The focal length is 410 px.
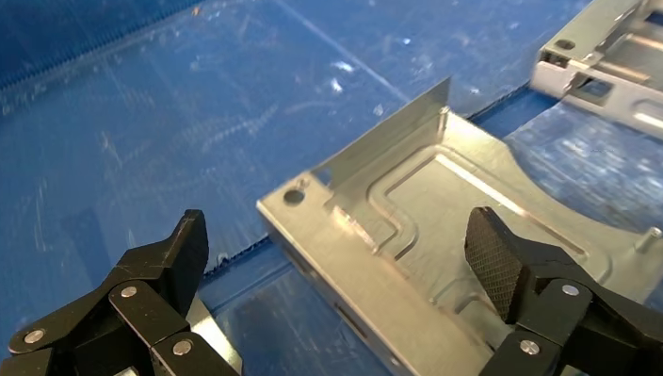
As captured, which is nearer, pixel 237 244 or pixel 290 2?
pixel 237 244

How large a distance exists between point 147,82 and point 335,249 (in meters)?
0.190

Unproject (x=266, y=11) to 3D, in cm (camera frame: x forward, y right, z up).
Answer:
(29.4, -4.6, 12.6)

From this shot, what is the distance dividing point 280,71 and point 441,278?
0.159 meters

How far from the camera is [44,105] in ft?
0.843

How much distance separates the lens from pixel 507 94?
217 mm

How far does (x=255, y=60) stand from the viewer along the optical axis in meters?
0.258

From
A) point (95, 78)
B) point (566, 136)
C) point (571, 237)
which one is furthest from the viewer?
point (95, 78)

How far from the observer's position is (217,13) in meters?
0.301

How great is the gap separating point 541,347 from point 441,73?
0.178 m

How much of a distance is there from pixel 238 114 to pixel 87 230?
0.098 metres

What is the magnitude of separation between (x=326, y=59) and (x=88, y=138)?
14.8 cm

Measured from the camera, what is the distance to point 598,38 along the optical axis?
0.653ft

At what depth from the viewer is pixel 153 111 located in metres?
0.240

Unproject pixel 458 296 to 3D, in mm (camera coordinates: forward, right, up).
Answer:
(149, 45, -39)

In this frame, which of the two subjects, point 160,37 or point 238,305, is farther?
point 160,37

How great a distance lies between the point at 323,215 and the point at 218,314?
0.191ft

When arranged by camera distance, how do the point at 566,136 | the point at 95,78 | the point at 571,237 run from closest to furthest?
the point at 571,237 < the point at 566,136 < the point at 95,78

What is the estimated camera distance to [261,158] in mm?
207

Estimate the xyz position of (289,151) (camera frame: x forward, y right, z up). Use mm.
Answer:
(208, -22, 19)

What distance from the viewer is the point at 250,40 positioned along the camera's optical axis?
10.75 inches

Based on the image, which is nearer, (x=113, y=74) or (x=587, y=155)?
(x=587, y=155)

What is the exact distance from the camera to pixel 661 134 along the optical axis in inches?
7.24
